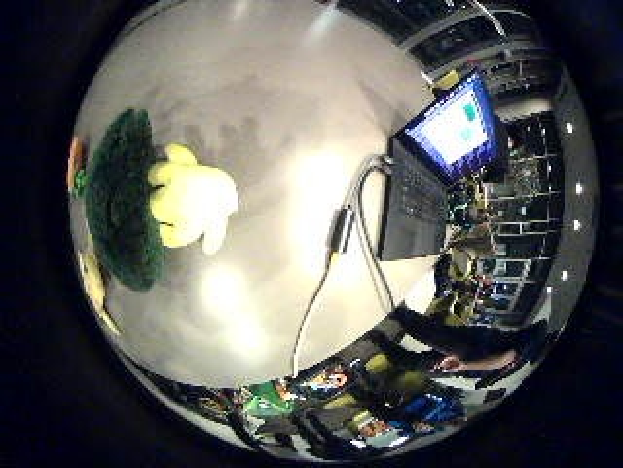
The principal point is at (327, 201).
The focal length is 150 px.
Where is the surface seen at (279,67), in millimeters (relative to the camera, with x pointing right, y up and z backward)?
(-83, 208, -180)

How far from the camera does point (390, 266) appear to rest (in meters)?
0.27

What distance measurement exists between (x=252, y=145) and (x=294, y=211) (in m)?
0.10

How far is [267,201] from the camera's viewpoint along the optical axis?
0.17 metres

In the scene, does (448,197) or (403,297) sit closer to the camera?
(403,297)

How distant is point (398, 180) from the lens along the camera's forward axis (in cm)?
27.4

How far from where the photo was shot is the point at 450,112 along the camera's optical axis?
0.21 m

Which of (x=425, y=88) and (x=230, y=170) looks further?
(x=425, y=88)

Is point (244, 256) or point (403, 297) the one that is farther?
point (403, 297)

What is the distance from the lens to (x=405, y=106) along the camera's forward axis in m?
0.37

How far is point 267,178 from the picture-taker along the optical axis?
6.58 inches

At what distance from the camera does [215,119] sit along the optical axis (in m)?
0.13

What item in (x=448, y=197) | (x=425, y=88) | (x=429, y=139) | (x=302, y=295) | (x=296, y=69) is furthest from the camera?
(x=425, y=88)

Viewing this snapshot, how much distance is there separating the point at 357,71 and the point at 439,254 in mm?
578

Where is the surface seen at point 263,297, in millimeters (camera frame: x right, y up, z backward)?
(-83, -126, -148)

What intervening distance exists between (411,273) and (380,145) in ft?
1.07

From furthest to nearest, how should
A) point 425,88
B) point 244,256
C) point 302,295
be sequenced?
1. point 425,88
2. point 302,295
3. point 244,256

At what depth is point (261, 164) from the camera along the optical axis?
0.16 m

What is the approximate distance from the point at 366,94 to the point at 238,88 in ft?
0.84

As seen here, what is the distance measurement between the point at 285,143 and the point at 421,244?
0.37m

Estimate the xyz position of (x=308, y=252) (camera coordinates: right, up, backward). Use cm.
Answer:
(-2.9, -7.6, -18.6)

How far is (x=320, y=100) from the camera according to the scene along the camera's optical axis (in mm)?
215

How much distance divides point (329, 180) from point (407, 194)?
0.18 meters
